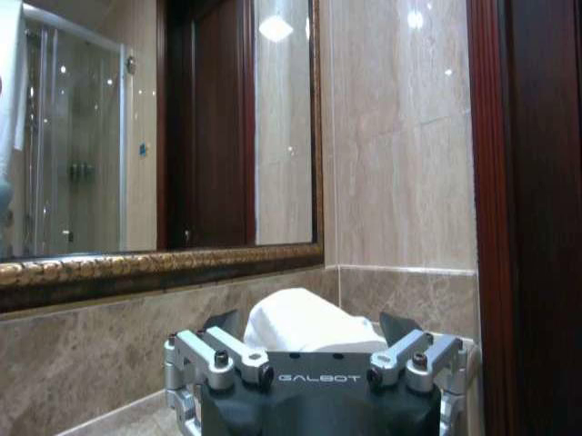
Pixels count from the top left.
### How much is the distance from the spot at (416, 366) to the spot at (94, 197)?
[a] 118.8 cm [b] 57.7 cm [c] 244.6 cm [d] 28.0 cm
c

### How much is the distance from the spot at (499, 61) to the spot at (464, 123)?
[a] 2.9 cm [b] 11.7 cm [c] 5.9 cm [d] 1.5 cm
b

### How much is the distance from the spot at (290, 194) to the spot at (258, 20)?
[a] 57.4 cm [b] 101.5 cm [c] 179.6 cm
a

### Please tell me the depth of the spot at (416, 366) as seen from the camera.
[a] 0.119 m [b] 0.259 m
a

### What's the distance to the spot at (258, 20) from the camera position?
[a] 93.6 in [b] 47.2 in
b

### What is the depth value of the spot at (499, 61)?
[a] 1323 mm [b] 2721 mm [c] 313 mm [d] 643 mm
d

